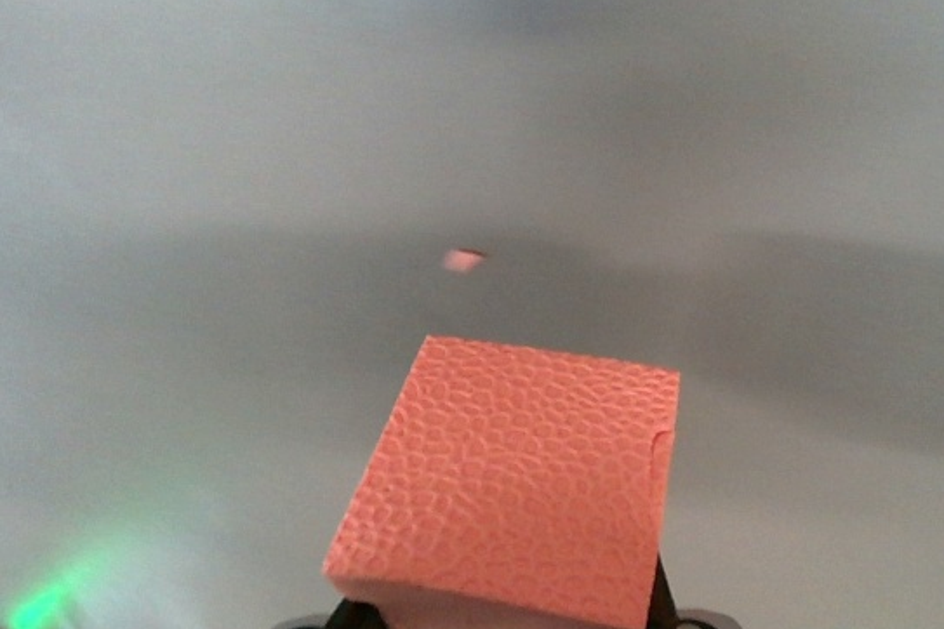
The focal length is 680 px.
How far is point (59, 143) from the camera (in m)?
0.312
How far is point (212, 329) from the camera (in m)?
0.347
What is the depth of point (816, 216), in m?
0.214
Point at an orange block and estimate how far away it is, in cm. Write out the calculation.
Position in the image: (499, 532)
Endpoints: (357, 489), (656, 555)
Apparent size = sqrt((656 - 357)**2 + (555 - 489)**2) = 306 px
Physical size ~ 5.9 cm
Distance = focal length * physical size / apparent size = 680 * 5.9 / 306 = 13.1 cm
